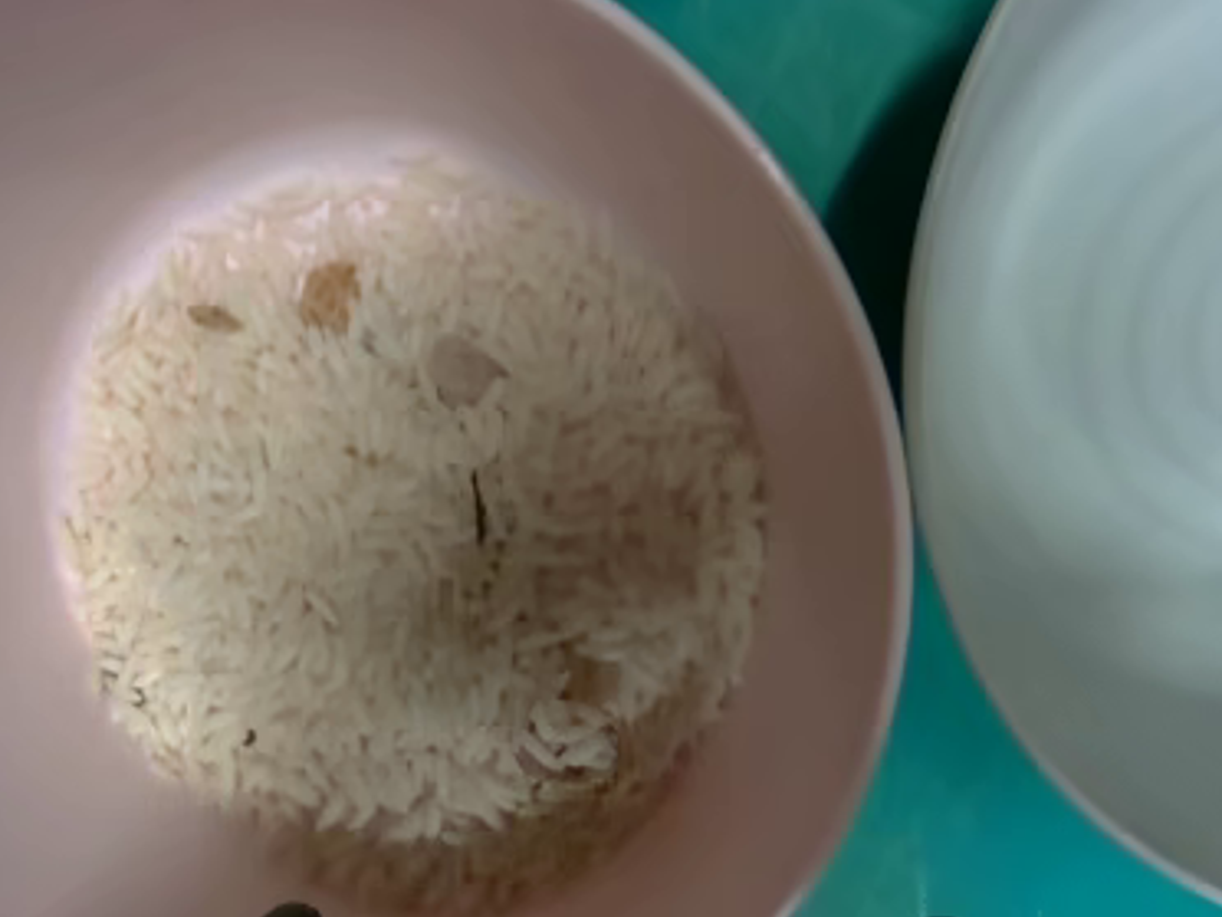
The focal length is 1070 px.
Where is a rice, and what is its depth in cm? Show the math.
Pixel: (415, 501)
Endpoints: (106, 323), (718, 714)
Size in the image = √((718 - 106)² + (714 - 323)²) = 726 px
Physical size ≈ 9.2 cm
Distance = focal length · physical size / size in the image = 1070 · 9.2 / 726 = 13.6 cm
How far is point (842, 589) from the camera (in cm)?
10.8
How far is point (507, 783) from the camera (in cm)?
13.3
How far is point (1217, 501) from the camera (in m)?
0.135
